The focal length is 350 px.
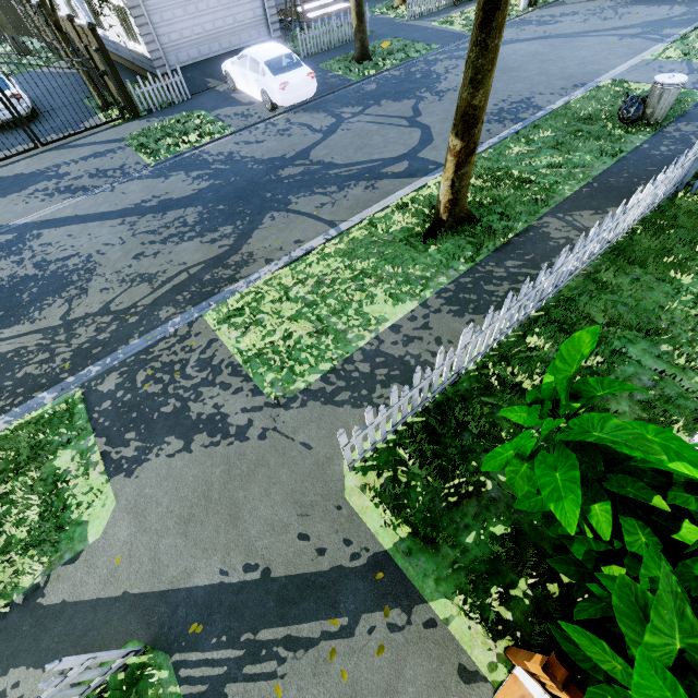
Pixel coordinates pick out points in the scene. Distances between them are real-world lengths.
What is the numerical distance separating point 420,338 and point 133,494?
4597mm

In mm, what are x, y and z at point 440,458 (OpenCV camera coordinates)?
(1150, 1384, 4406)

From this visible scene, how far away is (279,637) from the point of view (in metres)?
3.49

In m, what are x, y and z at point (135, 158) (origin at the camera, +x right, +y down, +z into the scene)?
(-6.81, -6.08, 11.15)

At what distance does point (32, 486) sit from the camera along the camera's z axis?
4.82m

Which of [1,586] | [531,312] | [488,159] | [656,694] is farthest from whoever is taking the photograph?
[488,159]

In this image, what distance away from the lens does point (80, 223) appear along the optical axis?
9.15 m

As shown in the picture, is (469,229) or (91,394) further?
(469,229)

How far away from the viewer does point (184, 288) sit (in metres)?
7.14

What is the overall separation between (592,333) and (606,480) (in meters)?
1.09

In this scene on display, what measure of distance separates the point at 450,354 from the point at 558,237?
4341 mm

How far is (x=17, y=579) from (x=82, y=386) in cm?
280

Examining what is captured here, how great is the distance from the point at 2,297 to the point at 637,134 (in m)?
15.4

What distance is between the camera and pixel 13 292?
762 cm

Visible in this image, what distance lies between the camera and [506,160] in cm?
880

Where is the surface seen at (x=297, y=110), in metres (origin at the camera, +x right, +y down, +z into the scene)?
(-1.84, -8.46, 12.38)

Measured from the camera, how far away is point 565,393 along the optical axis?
219cm

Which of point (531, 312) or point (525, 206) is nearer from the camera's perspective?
point (531, 312)

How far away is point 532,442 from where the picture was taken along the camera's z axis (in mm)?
2445

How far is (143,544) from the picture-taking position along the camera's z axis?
4.18 meters

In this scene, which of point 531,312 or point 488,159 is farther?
point 488,159

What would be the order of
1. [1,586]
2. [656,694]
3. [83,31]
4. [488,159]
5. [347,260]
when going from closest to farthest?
1. [656,694]
2. [1,586]
3. [347,260]
4. [488,159]
5. [83,31]

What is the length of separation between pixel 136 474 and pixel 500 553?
15.1ft
